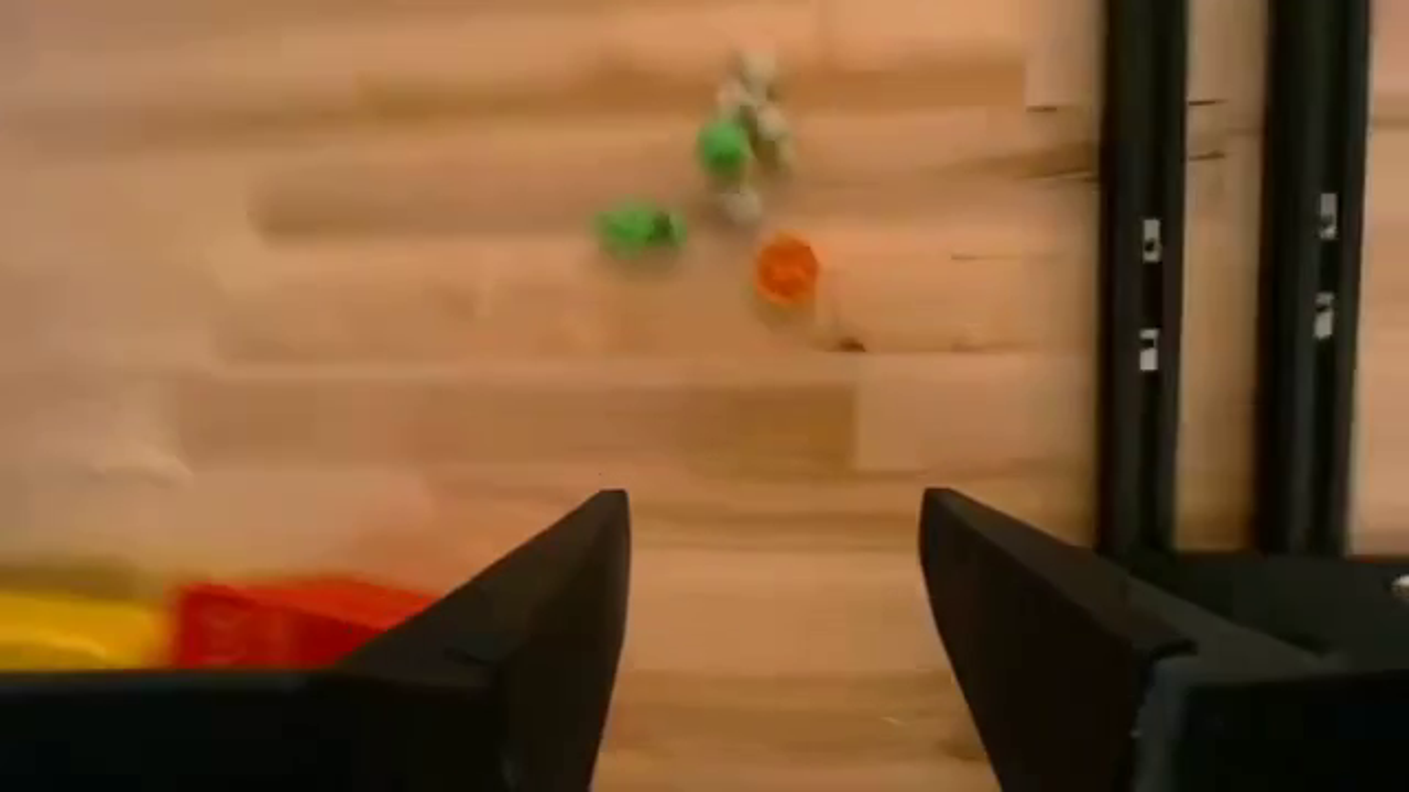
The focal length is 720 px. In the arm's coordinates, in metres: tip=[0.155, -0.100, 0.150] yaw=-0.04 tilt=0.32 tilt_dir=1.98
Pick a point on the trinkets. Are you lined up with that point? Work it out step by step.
Trinkets: at (725, 146)
Where the gripper would land: (807, 413)
Error right in the picture ~ -0.031 m
Error up in the picture ~ 0.099 m
Picture right, in the arm's axes = (cos(yaw), sin(yaw)) = (cos(-0.04), sin(-0.04)) = (0.999, -0.040)
Picture up, in the arm's axes = (-sin(yaw), cos(yaw)) = (0.040, 0.999)
Move = error right * picture right + error up * picture up = -0.031 * (0.999, -0.040) + 0.099 * (0.040, 0.999) = (-0.027, 0.100) m
Target = tip + move = (0.155, -0.100) + (-0.027, 0.100) = (0.128, 0.000) m
Distance to move = sqrt((-0.027)**2 + 0.100**2) = 0.104 m
Lined up (within 0.02 m)? 0.104 >= 0.02, so no
